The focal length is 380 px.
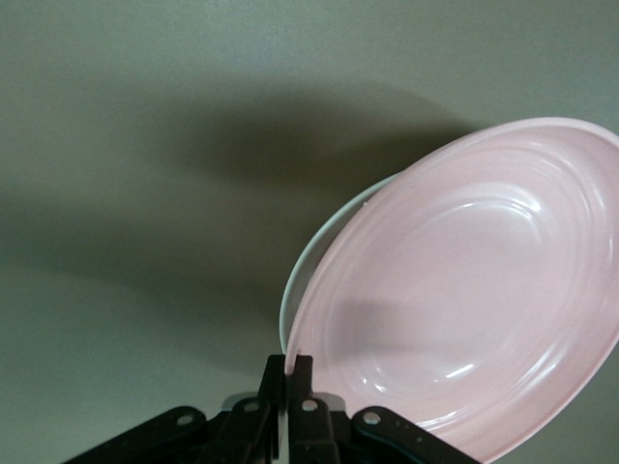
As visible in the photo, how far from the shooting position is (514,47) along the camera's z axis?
0.188 meters

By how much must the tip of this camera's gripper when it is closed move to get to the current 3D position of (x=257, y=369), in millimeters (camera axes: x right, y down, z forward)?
(-28, 31, 98)

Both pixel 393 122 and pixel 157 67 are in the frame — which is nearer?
pixel 157 67

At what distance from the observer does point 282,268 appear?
0.749ft

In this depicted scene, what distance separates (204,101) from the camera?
0.600 ft

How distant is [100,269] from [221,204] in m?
0.081

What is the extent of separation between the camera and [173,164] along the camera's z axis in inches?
7.65

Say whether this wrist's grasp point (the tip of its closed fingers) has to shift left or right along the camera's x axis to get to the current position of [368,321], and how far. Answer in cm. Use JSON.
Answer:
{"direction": "right", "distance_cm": 3.5}

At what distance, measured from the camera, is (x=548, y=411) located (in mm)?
198

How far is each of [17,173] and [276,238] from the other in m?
0.135

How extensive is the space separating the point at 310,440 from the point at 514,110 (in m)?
0.195

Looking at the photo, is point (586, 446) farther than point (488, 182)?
Yes

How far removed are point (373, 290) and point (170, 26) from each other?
14.8 cm

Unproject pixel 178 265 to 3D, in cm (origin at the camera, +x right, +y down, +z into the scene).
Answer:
(-7.9, 1.7, 21.9)

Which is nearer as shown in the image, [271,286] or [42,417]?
[271,286]

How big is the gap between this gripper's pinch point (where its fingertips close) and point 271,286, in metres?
0.077

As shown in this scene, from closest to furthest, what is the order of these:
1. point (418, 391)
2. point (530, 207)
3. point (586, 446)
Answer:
point (530, 207)
point (418, 391)
point (586, 446)

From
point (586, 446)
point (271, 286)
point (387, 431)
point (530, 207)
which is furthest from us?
point (586, 446)

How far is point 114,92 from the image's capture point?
176 millimetres

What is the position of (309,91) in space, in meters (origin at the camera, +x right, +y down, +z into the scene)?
(-0.002, -0.072, 0.186)

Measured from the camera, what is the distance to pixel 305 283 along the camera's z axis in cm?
18.2

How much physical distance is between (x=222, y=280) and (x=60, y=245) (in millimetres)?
91

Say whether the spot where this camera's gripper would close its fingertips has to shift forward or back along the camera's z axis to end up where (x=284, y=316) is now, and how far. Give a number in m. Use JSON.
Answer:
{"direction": "forward", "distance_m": 0.028}

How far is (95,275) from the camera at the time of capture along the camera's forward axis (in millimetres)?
216

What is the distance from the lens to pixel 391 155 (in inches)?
8.06

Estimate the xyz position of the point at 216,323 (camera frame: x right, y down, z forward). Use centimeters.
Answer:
(-6.2, 5.6, 24.0)

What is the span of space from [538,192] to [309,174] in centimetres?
10.9
